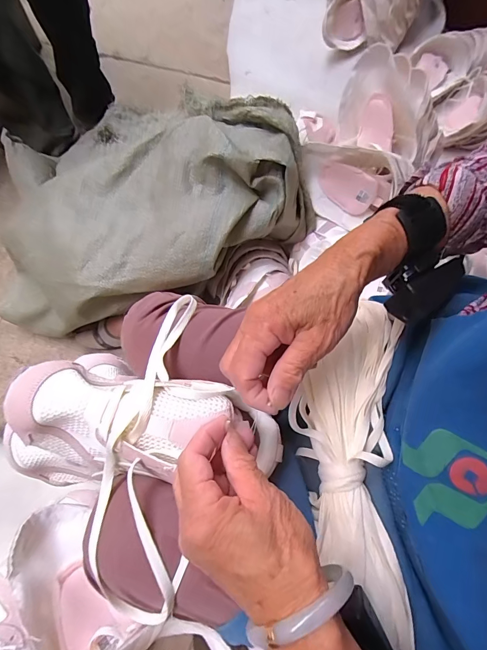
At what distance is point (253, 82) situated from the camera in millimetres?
1140

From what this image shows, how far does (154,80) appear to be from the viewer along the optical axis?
1.123 meters

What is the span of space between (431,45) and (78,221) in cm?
109.6

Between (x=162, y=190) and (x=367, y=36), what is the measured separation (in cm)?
103.8

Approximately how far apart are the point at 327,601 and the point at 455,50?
1376 millimetres

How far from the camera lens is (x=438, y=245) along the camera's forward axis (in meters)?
0.262

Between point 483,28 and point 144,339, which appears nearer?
point 144,339

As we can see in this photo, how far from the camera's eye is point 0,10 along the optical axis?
0.830 m

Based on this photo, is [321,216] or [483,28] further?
[483,28]

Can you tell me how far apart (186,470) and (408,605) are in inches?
8.63

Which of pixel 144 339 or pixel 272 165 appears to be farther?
pixel 272 165

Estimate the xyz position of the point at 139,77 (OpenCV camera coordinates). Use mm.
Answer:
(-311, -743, 1122)

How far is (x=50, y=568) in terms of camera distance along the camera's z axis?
0.368 meters

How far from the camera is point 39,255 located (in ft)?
2.107

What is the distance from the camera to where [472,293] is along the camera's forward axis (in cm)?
38.5

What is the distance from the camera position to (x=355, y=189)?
0.680 m

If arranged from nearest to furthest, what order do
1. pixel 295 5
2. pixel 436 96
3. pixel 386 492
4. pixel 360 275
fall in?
pixel 360 275, pixel 386 492, pixel 436 96, pixel 295 5

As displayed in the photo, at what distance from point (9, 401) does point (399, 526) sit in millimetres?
341

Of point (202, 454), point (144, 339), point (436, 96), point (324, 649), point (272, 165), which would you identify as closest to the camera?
point (324, 649)

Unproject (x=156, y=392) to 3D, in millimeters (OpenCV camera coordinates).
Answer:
(-72, 58, 292)

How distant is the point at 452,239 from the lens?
27.1 centimetres

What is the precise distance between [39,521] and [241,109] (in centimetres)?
68.3

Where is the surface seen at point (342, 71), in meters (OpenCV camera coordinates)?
(0.321, -0.803, 1.141)
